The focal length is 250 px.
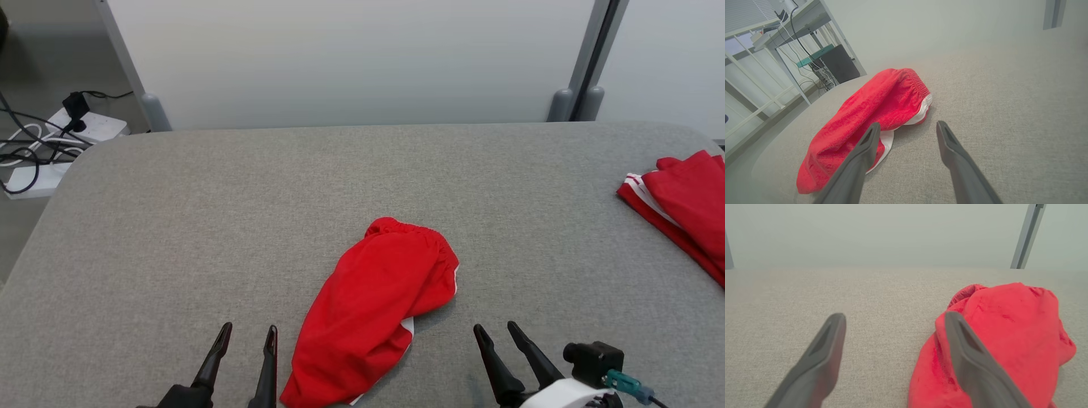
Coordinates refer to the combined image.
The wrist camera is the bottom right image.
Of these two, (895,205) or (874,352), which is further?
(895,205)

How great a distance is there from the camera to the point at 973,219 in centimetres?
79.7

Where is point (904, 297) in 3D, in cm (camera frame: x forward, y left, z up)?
(38.8, 0.3, 1.2)

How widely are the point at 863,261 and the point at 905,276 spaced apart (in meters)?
0.376

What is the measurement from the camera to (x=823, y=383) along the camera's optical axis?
79 millimetres

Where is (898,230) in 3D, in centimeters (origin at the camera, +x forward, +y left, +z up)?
(77.8, 2.6, 23.5)

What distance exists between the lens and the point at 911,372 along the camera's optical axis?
26.2 centimetres

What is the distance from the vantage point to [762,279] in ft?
1.368

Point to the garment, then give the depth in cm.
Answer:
(1021, 335), 21.5 cm

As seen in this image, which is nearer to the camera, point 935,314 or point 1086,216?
point 935,314

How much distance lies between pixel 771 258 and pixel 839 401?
26.89 inches

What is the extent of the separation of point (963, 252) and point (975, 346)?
0.806 m

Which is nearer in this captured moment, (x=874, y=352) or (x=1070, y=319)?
(x=874, y=352)

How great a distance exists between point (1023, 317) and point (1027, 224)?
2.383ft

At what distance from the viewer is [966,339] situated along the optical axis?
0.089 meters

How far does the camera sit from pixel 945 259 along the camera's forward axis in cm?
85.1

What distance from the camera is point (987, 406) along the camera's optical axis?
0.067 m

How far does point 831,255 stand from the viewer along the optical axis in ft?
2.571
